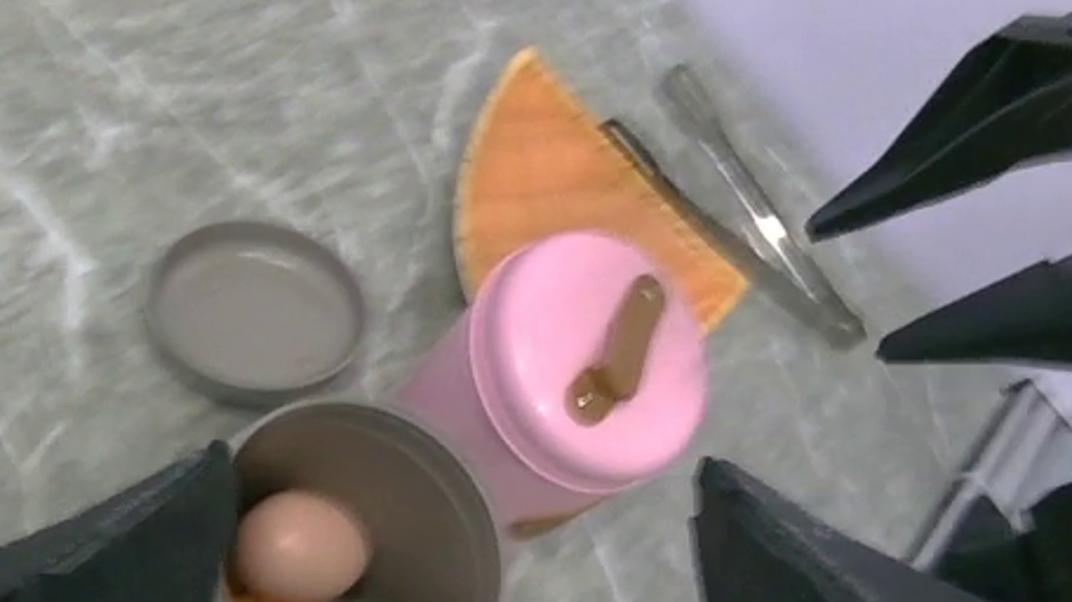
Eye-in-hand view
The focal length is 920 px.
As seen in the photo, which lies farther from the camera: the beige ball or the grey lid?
The grey lid.
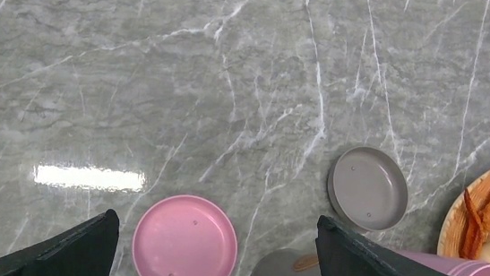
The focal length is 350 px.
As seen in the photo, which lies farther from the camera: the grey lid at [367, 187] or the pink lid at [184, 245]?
The grey lid.
